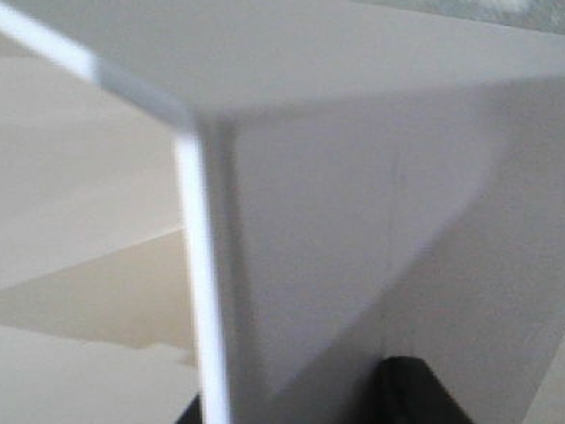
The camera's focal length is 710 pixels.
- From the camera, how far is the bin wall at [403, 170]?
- 95 millimeters
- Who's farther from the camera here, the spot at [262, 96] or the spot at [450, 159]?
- The spot at [450, 159]
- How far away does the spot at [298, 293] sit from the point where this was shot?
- 80 millimeters
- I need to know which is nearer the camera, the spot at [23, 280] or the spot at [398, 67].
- The spot at [398, 67]
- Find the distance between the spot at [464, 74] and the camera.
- 113 millimeters
